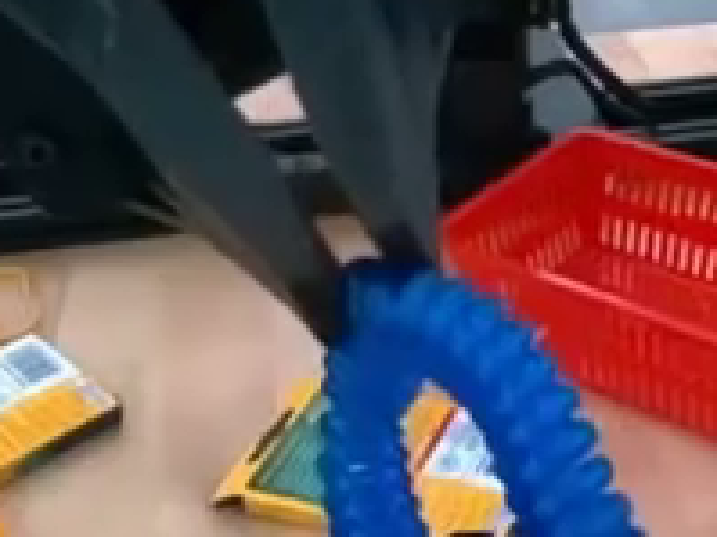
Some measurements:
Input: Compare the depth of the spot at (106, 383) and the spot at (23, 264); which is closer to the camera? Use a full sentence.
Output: Out of the spot at (106, 383) and the spot at (23, 264), closest to the camera is the spot at (106, 383).
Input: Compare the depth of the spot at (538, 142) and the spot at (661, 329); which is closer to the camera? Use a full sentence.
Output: Out of the spot at (538, 142) and the spot at (661, 329), closest to the camera is the spot at (661, 329).
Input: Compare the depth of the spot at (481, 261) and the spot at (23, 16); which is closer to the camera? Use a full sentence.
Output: Out of the spot at (481, 261) and the spot at (23, 16), closest to the camera is the spot at (23, 16).
